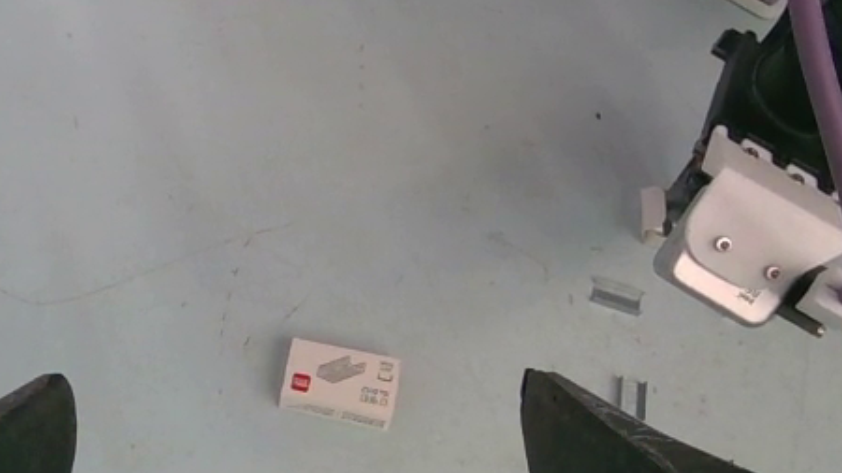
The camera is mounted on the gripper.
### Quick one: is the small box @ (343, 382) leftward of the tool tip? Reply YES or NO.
NO

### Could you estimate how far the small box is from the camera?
About 38.6 cm

